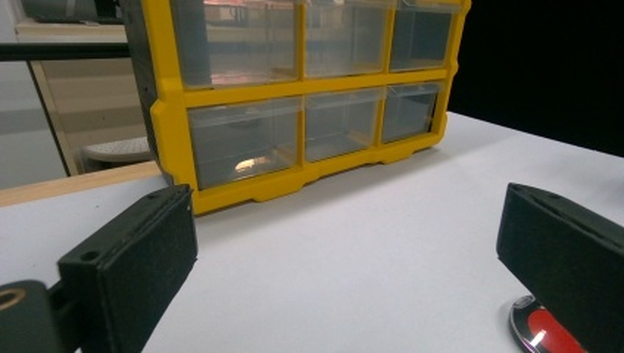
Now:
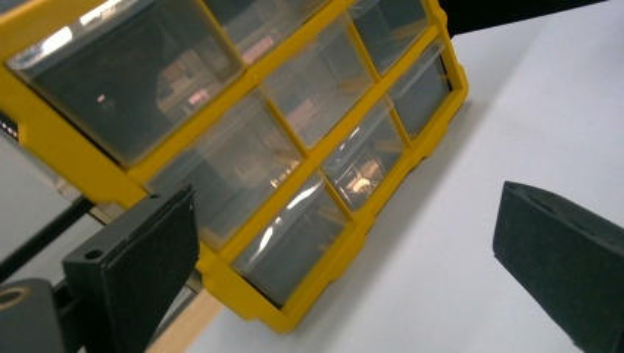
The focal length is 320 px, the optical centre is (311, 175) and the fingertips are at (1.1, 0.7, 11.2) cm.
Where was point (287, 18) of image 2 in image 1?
out of view
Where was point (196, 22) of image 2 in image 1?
out of view
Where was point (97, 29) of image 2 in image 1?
out of view
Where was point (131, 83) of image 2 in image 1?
out of view
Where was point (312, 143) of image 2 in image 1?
[311, 75]
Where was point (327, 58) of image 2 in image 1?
[356, 22]
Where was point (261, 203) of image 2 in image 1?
[243, 83]
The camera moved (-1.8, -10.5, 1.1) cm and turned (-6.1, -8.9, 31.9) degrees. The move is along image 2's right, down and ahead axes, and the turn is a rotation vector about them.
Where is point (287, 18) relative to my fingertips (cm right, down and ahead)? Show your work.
Same point in image 1: out of view, so can't triangulate
Depth ≈ 27.8 cm
Right of the camera ≈ -2.1 cm
Down from the camera ≈ -13.8 cm
From the fingertips = (right, down, depth) − fingertips = (-2.1, -13.8, 27.8) − (1.1, 0.7, 11.2) = (-3.2, -14.5, 16.6) cm
Would the fingertips close on that exact spot? no
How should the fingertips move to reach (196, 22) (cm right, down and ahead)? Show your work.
Same point in image 1: out of view, so can't triangulate
Depth ≈ 23.0 cm
Right of the camera = (x − centre x) × depth ÷ focal length = (196 − 311) × 23.0 ÷ 320 = -8.3 cm
Down from the camera = (y − centre y) × depth ÷ focal length = (22 − 175) × 23.0 ÷ 320 = -11.0 cm
From the fingertips = (right, down, depth) − fingertips = (-8.3, -11.0, 23.0) − (1.1, 0.7, 11.2) = (-9.4, -11.7, 11.8) cm
Would the fingertips close on that exact spot? no
